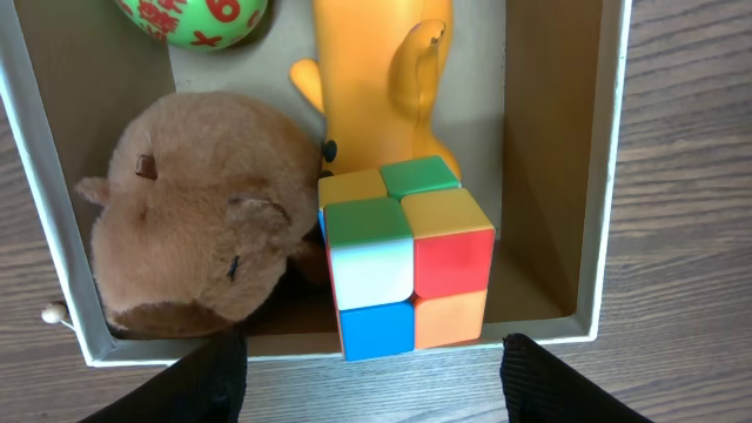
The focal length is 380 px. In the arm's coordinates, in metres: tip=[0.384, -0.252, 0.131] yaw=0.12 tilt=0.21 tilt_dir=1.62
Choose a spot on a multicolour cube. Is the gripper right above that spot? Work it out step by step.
Multicolour cube: pixel (405, 225)
Spot straight below the gripper: (373, 304)
Gap right in the picture ≈ 0.010 m
Gap up in the picture ≈ 0.025 m
Picture right, in the arm's axes = (cos(yaw), sin(yaw)) = (cos(0.12), sin(0.12)) = (0.993, 0.120)
Picture up, in the arm's axes = (-sin(yaw), cos(yaw)) = (-0.120, 0.993)
Move = gap right × picture right + gap up × picture up = 0.010 × (0.993, 0.120) + 0.025 × (-0.120, 0.993) = (0.007, 0.026) m
Target = tip + move = (0.384, -0.252) + (0.007, 0.026) = (0.391, -0.226) m
Length of the move = √(0.007² + 0.026²) = 0.027 m
Lined up (within 0.02 m)? 0.027 ≥ 0.02, so no
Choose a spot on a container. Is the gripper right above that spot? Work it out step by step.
Container: pixel (529, 106)
Spot straight below the gripper: (373, 304)
Gap right in the picture ≈ 0.073 m
Gap up in the picture ≈ 0.062 m
Picture right, in the arm's axes = (cos(yaw), sin(yaw)) = (cos(0.12), sin(0.12)) = (0.993, 0.120)
Picture up, in the arm's axes = (-sin(yaw), cos(yaw)) = (-0.120, 0.993)
Move = gap right × picture right + gap up × picture up = 0.073 × (0.993, 0.120) + 0.062 × (-0.120, 0.993) = (0.065, 0.070) m
Target = tip + move = (0.384, -0.252) + (0.065, 0.070) = (0.449, -0.182) m
Length of the move = √(0.065² + 0.070²) = 0.096 m
Lined up (within 0.02 m)? 0.096 ≥ 0.02, so no
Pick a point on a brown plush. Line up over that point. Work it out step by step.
Brown plush: pixel (205, 222)
Spot straight below the gripper: (373, 304)
Gap right in the picture ≈ -0.056 m
Gap up in the picture ≈ 0.022 m
Picture right, in the arm's axes = (cos(yaw), sin(yaw)) = (cos(0.12), sin(0.12)) = (0.993, 0.120)
Picture up, in the arm's axes = (-sin(yaw), cos(yaw)) = (-0.120, 0.993)
Move = gap right × picture right + gap up × picture up = -0.056 × (0.993, 0.120) + 0.022 × (-0.120, 0.993) = (-0.058, 0.015) m
Target = tip + move = (0.384, -0.252) + (-0.058, 0.015) = (0.326, -0.237) m
Length of the move = √((-0.058)² + 0.015²) = 0.060 m
Lined up before the move (within 0.02 m)? 0.060 ≥ 0.02, so no
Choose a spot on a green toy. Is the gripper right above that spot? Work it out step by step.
Green toy: pixel (202, 25)
Spot straight below the gripper: (373, 304)
Gap right in the picture ≈ -0.069 m
Gap up in the picture ≈ 0.092 m
Picture right, in the arm's axes = (cos(yaw), sin(yaw)) = (cos(0.12), sin(0.12)) = (0.993, 0.120)
Picture up, in the arm's axes = (-sin(yaw), cos(yaw)) = (-0.120, 0.993)
Move = gap right × picture right + gap up × picture up = -0.069 × (0.993, 0.120) + 0.092 × (-0.120, 0.993) = (-0.080, 0.083) m
Target = tip + move = (0.384, -0.252) + (-0.080, 0.083) = (0.304, -0.169) m
Length of the move = √((-0.080)² + 0.083²) = 0.115 m
Lined up (within 0.02 m)? 0.115 ≥ 0.02, so no
